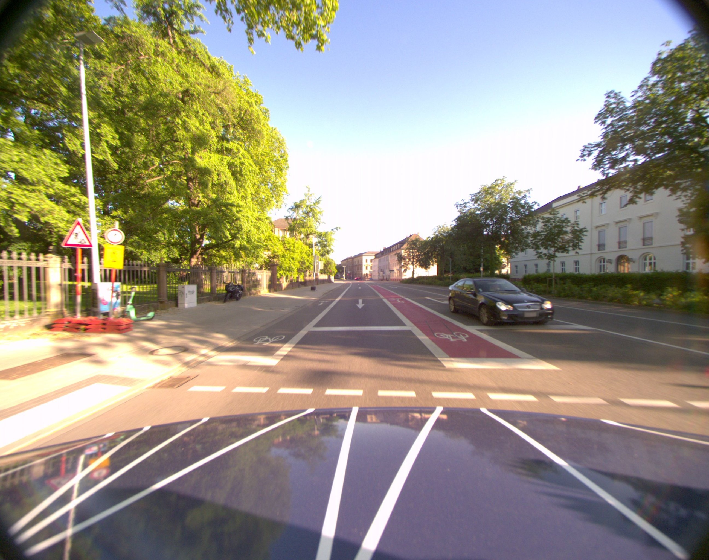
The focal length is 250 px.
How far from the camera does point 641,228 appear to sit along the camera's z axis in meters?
30.1

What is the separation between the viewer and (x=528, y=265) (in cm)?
5096

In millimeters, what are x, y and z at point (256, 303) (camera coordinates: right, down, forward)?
(-6026, 1238, 15143)

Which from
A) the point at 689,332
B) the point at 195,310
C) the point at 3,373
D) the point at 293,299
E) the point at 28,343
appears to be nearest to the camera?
the point at 3,373

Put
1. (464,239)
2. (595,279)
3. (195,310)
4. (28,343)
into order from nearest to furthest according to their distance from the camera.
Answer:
(28,343) < (195,310) < (595,279) < (464,239)

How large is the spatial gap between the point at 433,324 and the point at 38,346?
10314 mm

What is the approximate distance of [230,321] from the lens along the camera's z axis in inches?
375

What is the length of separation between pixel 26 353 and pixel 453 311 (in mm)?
11786

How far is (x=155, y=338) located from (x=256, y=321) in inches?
134

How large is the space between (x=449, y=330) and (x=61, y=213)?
11.8m

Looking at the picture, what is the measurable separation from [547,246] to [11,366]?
23.6m

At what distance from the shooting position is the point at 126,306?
7495 mm

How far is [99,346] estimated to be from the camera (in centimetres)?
604

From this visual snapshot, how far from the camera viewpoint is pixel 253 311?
1198 cm

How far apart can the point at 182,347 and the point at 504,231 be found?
25.4 meters

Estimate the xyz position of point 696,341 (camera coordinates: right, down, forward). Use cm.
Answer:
(795, 137, 582)

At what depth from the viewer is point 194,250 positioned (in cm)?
1717

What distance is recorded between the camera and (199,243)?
16.4 m

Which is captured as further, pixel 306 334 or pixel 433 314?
pixel 433 314

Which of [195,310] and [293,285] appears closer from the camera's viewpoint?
[195,310]

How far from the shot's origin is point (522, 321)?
21.6ft

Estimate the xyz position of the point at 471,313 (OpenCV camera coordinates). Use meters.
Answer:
(3.83, 1.01, 8.24)

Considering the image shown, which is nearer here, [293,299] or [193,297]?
[193,297]
